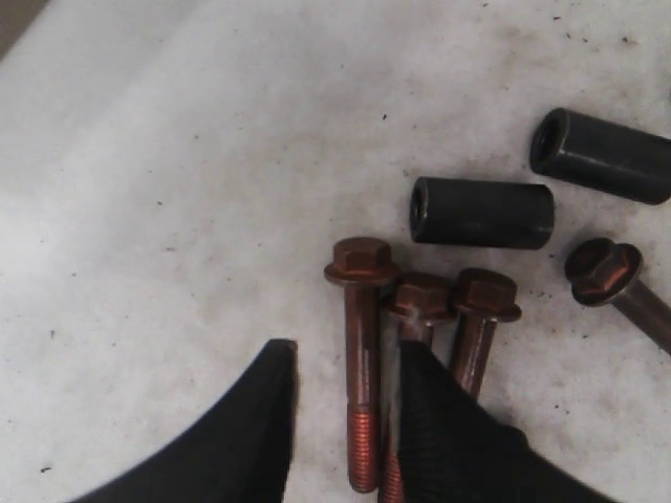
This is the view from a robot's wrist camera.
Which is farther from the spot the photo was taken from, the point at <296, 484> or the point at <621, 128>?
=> The point at <296, 484>.
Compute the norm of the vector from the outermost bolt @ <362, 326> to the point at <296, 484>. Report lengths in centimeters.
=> Approximately 5.8 cm.
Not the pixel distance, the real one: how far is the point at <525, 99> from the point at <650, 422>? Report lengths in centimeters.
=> Approximately 10.4 cm.
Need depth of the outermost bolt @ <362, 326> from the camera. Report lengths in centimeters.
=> Approximately 13.7 cm.
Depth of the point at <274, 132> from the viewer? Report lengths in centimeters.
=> Approximately 14.1 cm.
